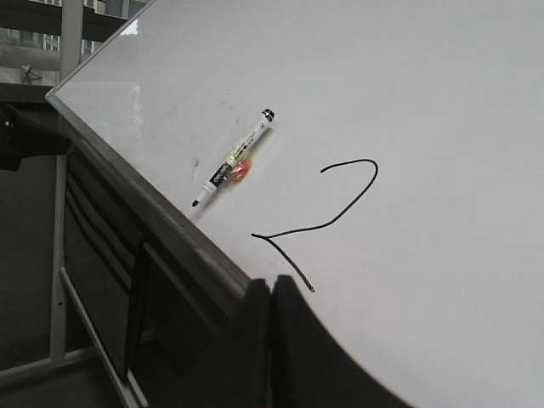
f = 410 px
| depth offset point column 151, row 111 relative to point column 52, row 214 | -40.1cm |
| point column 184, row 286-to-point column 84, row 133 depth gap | 22.0cm |
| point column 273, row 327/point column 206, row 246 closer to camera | point column 273, row 327 |
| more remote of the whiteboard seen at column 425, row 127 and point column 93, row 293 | point column 93, row 293 |
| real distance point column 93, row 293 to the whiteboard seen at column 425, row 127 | 72.9cm |
